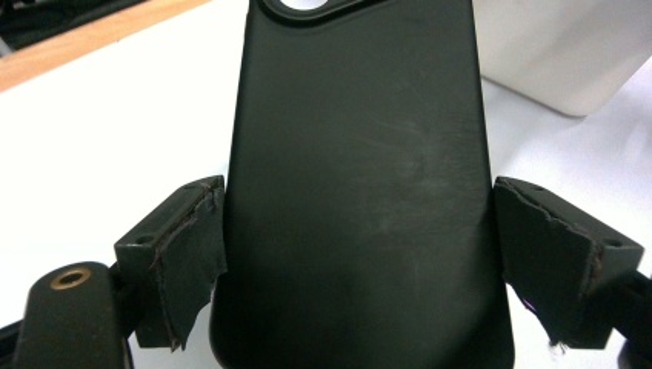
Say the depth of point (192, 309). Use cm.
8 centimeters, roughly.

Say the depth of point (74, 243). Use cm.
19 centimeters, roughly.

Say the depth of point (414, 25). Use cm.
11 centimeters, roughly.

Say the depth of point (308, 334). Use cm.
8 centimeters, roughly.

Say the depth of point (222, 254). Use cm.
9 centimeters, roughly.

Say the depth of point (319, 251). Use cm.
9 centimeters, roughly.

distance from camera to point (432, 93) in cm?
Around 10 centimeters.

